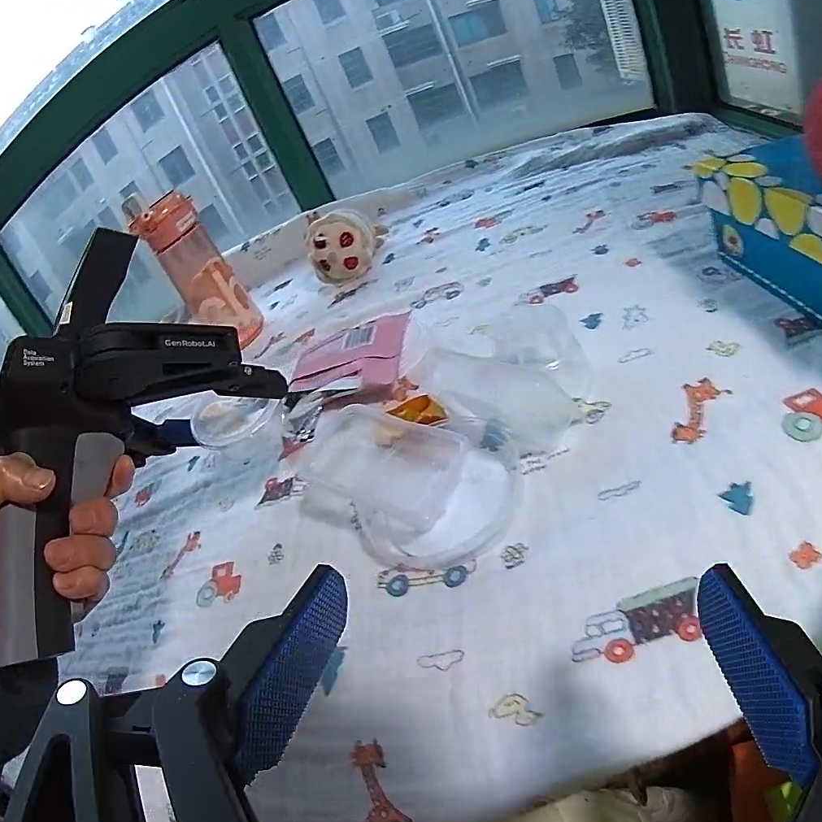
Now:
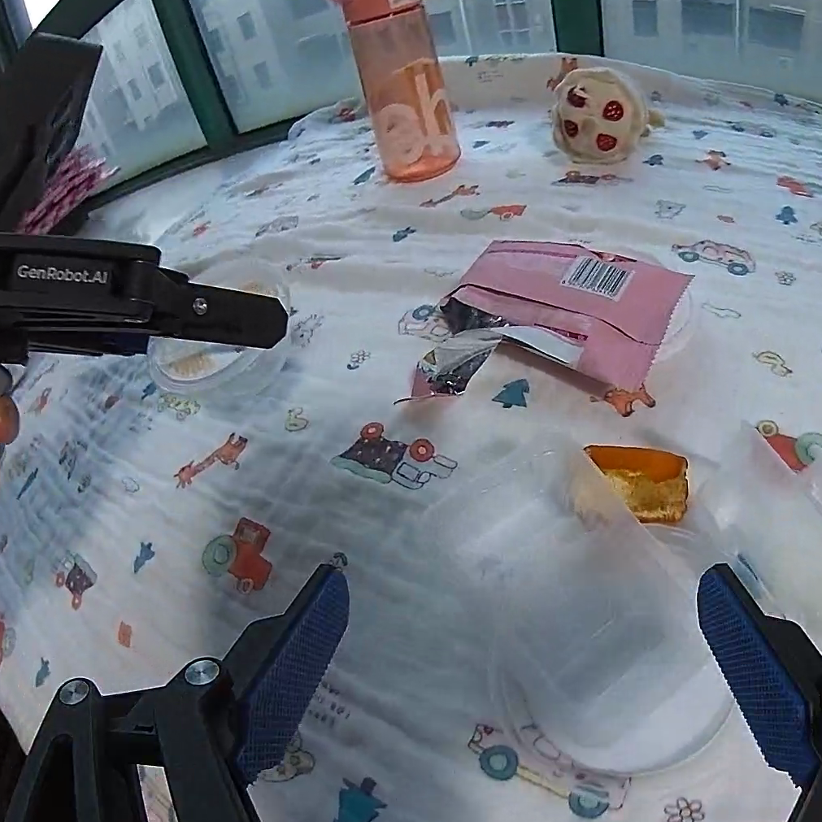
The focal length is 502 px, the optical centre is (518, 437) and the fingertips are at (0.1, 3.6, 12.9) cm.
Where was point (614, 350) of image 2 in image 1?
[378, 367]
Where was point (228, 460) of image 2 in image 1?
[192, 547]
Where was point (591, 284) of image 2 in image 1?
[356, 343]
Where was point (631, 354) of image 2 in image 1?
[387, 365]
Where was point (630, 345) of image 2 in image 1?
[386, 361]
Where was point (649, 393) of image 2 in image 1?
[411, 382]
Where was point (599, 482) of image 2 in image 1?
[388, 423]
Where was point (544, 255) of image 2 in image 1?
[327, 344]
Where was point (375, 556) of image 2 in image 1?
[296, 534]
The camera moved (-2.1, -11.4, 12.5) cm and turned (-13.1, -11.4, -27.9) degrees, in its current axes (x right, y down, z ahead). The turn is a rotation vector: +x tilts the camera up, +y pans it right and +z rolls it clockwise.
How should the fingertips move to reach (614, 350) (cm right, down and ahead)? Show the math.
Match in image 1: (378, 367)
Lens distortion: small
Corrected for the turn = (378, 367) rotated by (13.1, 11.4, 27.9) degrees = (551, 215)
Parallax in y = 215 − 350 = -135 px
Pixels from centre = 215 − 437 = -222 px
Depth = (focal length × move down − pixels from centre × move ahead) ÷ parallax = (502 × (-11.4) − (-222) × 12.5) ÷ (-135) = (-5722.8 − (-2775)) ÷ (-135) = -2947.8 ÷ (-135) = 21.8 cm
Right of the camera ≈ 4.3 cm
Down from the camera ≈ -3.9 cm
From the fingertips = (right, down, depth) − fingertips = (4.3, -3.9, 21.8) − (0.1, 3.6, 12.9) = (4.2, -7.5, 8.9) cm
Would the fingertips close on that exact spot? no
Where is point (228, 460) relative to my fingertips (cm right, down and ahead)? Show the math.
Match in image 1: (192, 547)
Lens distortion: too large to triangulate
Depth by eye ≈ 23.5 cm
Right of the camera ≈ -15.5 cm
Down from the camera ≈ 1.2 cm
From the fingertips = (right, down, depth) − fingertips = (-15.5, 1.2, 23.5) − (0.1, 3.6, 12.9) = (-15.6, -2.4, 10.6) cm
Would the fingertips close on that exact spot? no
